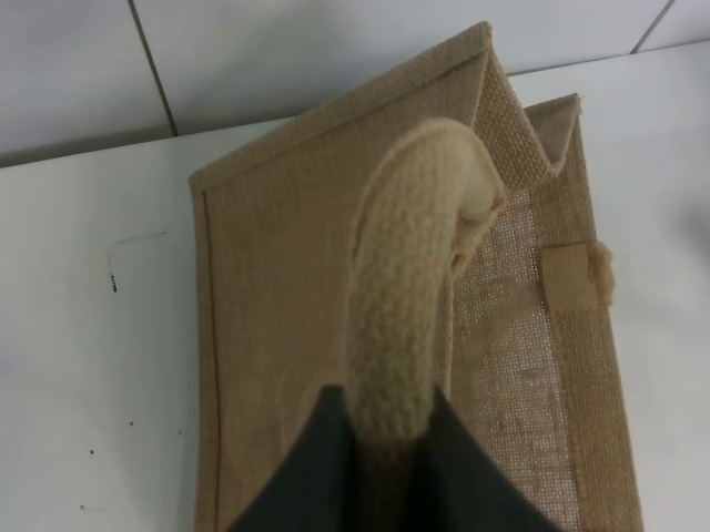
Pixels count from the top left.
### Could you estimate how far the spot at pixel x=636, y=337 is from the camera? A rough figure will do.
53 centimeters

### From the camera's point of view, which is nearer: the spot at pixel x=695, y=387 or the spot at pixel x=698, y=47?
The spot at pixel x=695, y=387

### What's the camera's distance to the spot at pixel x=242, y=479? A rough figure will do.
42 centimeters

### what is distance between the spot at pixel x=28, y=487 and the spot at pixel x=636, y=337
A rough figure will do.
46 centimeters

